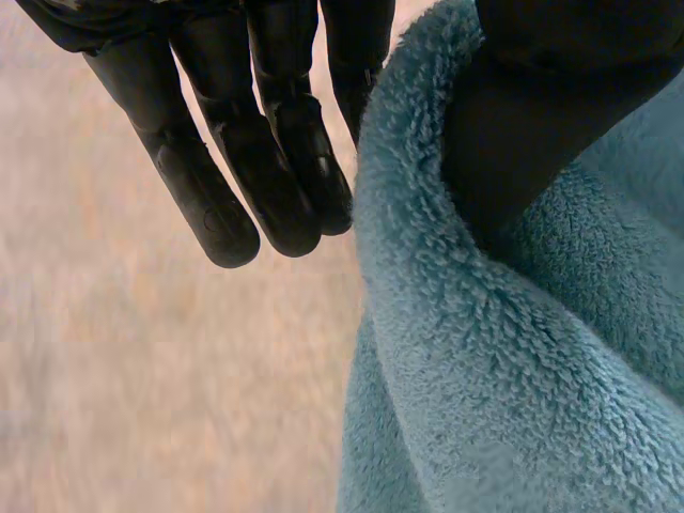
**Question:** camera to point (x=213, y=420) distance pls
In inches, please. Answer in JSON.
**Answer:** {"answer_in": 23.8}

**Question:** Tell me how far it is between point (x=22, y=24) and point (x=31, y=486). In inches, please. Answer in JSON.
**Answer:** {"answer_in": 25.4}

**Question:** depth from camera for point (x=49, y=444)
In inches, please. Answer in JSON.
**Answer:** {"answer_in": 21.9}

